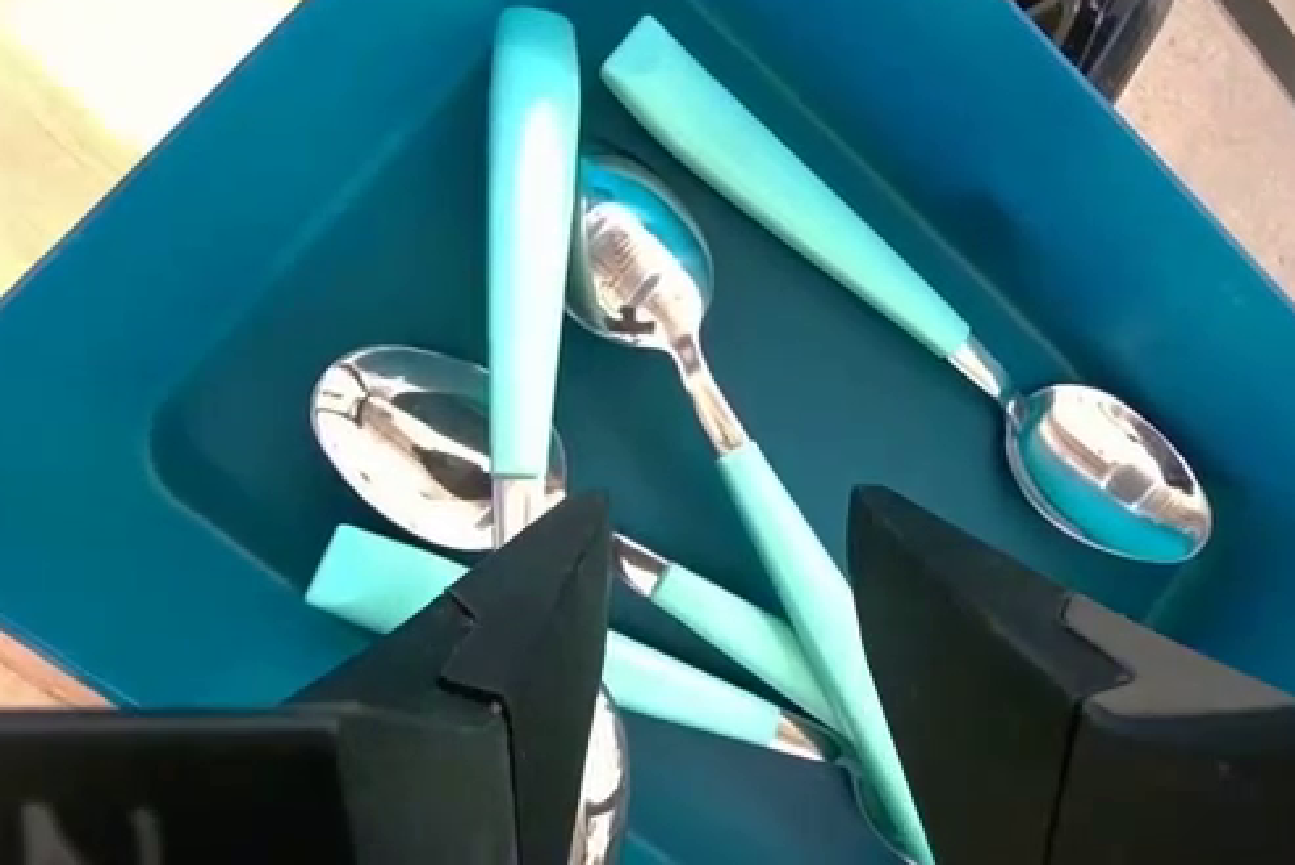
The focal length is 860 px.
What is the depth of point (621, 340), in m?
0.198
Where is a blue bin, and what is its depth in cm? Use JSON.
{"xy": [114, 500], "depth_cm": 17.1}
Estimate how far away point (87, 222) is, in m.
0.122
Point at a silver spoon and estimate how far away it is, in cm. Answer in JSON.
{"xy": [639, 272], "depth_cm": 19.5}
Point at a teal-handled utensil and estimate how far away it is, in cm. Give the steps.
Location: (1101, 471)
Edges: (606, 69), (1196, 551)
Size in pixels = √((1196 - 606)² + (551 - 69)²) = 762 px
True size ≈ 19.3 cm
Depth = focal length × true size / size in pixels = 860 × 19.3 / 762 = 21.8 cm
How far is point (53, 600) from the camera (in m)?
0.129
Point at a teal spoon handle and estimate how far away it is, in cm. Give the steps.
Location: (700, 119)
Edges: (620, 45), (944, 357)
Size in pixels = √((944 - 620)² + (357 - 45)²) = 450 px
True size ≈ 10.9 cm
Depth = focal length × true size / size in pixels = 860 × 10.9 / 450 = 20.8 cm
